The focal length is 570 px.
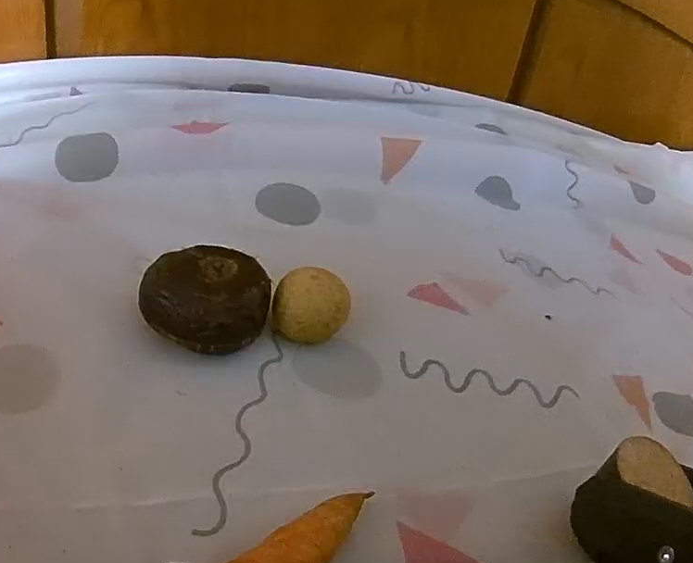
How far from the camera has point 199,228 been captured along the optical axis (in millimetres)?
238

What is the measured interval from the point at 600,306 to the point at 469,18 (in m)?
0.29

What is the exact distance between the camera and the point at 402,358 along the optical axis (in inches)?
7.72

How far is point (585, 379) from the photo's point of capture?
0.709 feet

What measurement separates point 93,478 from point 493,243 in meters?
0.23

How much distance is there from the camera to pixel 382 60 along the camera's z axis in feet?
1.46

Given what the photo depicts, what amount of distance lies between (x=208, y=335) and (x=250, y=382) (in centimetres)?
1.9

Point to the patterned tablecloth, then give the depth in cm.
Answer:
(442, 309), 22.9 cm

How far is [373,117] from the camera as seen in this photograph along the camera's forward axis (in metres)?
0.39

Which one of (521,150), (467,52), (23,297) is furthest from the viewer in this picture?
(467,52)

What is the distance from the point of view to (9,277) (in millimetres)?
182

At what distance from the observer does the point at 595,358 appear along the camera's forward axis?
0.757 feet

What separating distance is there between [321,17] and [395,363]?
0.32 m

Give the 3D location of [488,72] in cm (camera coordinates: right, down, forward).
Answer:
(13.0, -19.1, 47.6)

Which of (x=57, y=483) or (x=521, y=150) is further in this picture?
(x=521, y=150)

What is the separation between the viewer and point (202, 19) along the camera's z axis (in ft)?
1.26

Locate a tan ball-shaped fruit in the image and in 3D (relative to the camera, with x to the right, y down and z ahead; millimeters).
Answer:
(312, 305), at (-11, 8, 184)

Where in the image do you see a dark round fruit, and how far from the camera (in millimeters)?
(206,300), 166 millimeters

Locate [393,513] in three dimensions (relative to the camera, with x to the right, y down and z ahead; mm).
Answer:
(13, 59, 139)

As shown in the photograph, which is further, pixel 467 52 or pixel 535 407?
pixel 467 52
